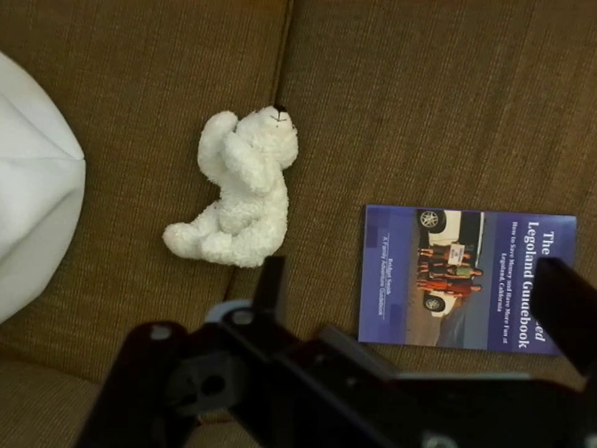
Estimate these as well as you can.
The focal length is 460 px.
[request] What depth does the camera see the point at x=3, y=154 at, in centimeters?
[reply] about 40.2 cm
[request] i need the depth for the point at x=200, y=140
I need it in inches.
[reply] about 19.6 in
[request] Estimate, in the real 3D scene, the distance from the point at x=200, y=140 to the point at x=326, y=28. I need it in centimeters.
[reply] about 18.6 cm
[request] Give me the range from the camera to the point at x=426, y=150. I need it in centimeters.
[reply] about 49.7 cm
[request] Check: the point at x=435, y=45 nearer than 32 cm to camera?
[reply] no
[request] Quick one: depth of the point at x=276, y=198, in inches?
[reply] about 18.9 in
